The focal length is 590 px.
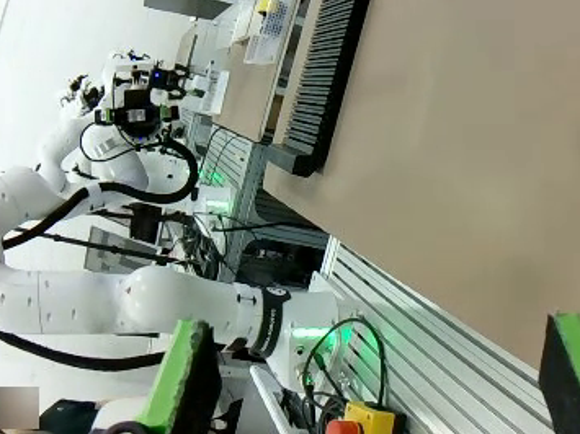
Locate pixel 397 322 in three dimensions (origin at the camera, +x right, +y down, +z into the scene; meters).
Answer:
(0.166, 0.167, 0.900)

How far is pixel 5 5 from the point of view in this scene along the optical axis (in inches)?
178.60

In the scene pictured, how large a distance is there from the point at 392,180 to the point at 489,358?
0.252 m

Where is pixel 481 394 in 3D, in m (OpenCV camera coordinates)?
(0.231, 0.224, 0.681)

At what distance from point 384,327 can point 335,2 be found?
0.547 metres

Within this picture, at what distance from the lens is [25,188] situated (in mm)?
1052

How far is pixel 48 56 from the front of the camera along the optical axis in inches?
188.43

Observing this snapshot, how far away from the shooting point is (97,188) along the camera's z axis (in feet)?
3.795

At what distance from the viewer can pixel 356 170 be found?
784mm

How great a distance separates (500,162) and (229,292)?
2.105ft

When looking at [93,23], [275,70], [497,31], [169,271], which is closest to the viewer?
[497,31]

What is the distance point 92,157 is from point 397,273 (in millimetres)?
727

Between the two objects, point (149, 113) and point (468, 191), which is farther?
point (149, 113)

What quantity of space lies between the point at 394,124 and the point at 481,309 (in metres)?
0.299

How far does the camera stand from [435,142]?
1.982 ft

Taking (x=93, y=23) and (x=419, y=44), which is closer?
(x=419, y=44)

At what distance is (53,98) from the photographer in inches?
193.30

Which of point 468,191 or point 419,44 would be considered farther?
point 419,44

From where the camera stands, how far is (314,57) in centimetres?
98.3

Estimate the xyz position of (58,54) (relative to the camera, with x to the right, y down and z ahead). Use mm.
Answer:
(-2087, -1385, 4803)

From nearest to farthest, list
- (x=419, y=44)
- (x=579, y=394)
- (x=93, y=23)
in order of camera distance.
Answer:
(x=579, y=394) → (x=419, y=44) → (x=93, y=23)

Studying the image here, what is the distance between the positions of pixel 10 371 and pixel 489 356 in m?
4.353

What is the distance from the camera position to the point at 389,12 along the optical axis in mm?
777
